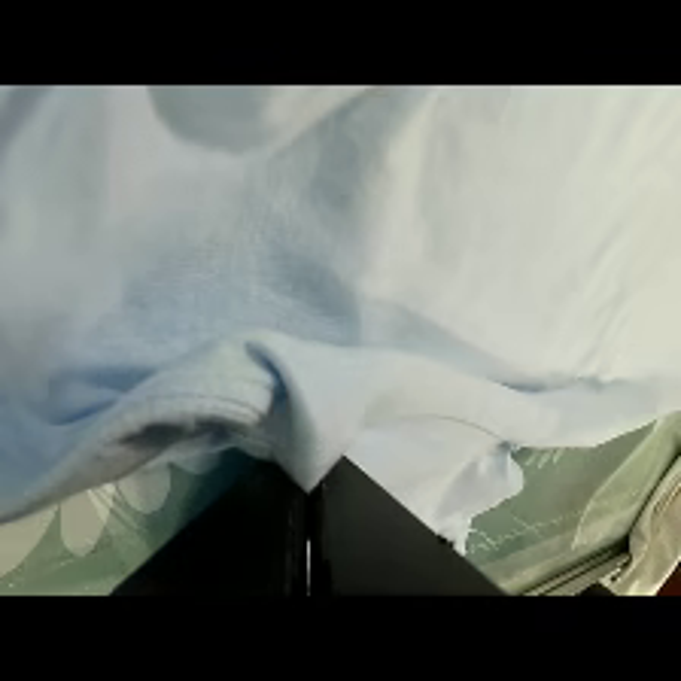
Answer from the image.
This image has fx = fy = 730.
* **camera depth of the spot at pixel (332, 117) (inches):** 7.1
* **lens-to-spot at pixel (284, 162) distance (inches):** 6.9
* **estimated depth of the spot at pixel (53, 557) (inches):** 7.5
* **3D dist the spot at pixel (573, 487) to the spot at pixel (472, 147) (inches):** 13.3
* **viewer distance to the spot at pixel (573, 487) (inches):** 19.4
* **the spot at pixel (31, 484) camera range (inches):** 6.4
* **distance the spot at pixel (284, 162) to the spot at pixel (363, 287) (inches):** 1.8
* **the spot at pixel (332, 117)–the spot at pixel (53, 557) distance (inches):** 5.2
